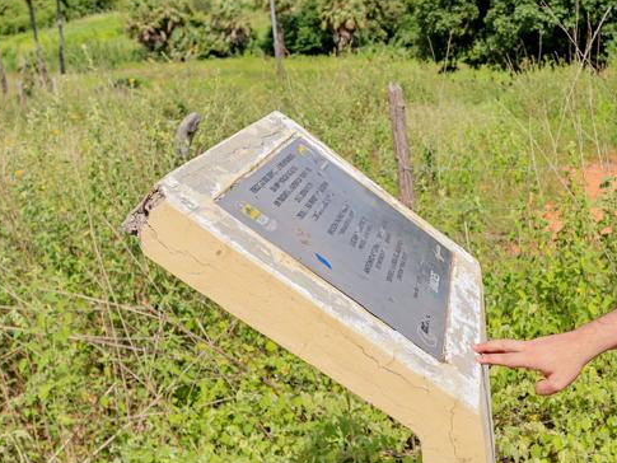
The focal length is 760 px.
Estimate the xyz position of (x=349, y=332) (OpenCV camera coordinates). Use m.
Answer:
(0.08, 0.17, 1.31)

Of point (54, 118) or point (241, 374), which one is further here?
point (54, 118)

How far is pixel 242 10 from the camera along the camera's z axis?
4800 centimetres

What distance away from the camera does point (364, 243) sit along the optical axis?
1.68m

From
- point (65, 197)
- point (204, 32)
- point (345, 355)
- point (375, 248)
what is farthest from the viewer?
point (204, 32)

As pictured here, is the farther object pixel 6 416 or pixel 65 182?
pixel 65 182

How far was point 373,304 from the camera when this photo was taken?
142cm

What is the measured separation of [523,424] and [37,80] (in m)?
5.56

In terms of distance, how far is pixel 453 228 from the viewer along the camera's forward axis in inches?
171

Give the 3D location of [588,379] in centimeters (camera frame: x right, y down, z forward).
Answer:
(122, 65, 317)

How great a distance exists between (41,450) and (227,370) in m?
0.78

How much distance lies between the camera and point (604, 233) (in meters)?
3.81

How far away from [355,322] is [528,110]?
7544 millimetres

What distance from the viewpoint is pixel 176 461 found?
10.8ft

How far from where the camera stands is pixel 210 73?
1456 centimetres

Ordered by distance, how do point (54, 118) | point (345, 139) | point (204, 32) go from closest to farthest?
point (54, 118), point (345, 139), point (204, 32)

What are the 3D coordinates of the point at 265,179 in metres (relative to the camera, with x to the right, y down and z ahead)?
(-0.08, -0.11, 1.66)

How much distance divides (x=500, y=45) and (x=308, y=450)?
54.5 ft

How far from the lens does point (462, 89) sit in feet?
41.3

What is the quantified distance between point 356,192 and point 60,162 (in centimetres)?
302

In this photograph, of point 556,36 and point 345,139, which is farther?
point 556,36

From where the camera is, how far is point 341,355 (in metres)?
1.33

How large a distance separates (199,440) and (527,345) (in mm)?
2263
